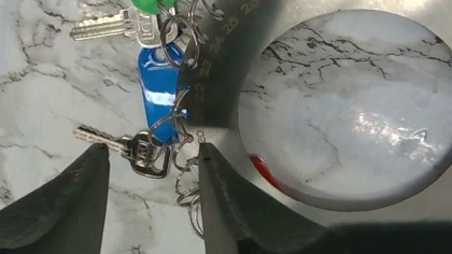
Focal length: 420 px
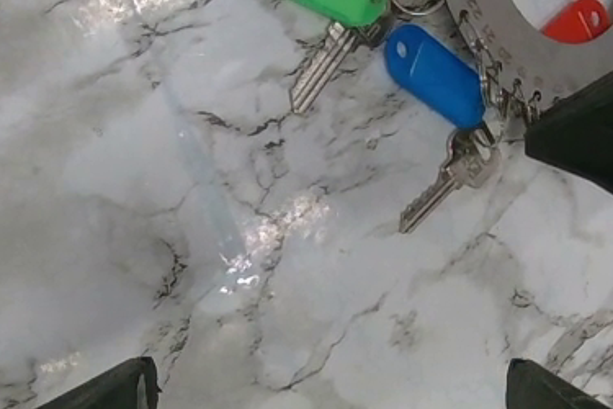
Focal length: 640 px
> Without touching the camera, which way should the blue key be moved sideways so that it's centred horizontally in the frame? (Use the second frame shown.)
left
